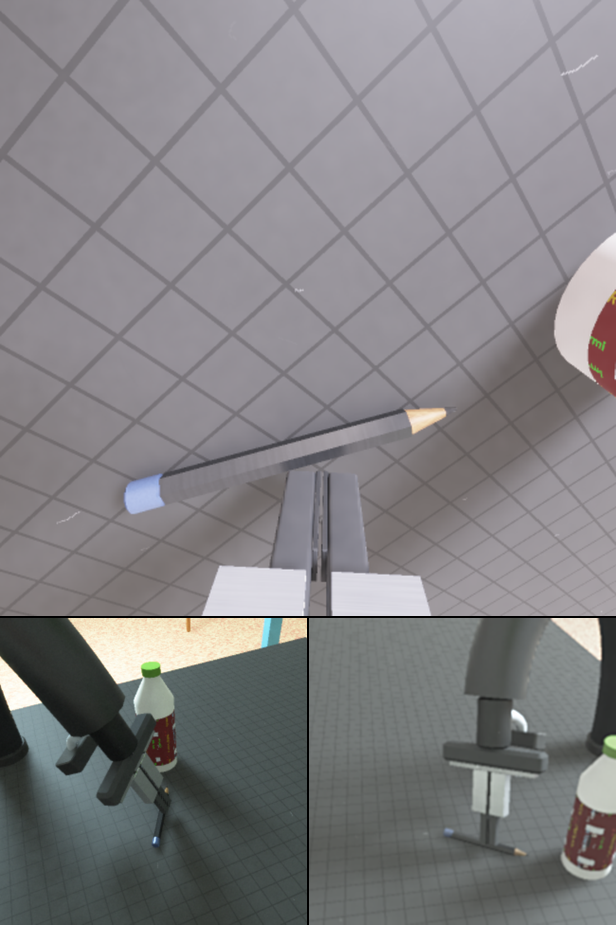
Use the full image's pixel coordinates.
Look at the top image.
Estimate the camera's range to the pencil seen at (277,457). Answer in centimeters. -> Looks like 13 cm.
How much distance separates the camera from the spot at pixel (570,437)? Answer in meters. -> About 0.16 m.
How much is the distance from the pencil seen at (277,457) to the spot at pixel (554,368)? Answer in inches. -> Somewhere around 4 in.
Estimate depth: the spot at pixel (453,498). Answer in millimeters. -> It's 170 mm away.
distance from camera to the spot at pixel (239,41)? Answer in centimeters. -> That's 8 cm.
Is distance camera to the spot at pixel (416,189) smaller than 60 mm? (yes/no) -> no
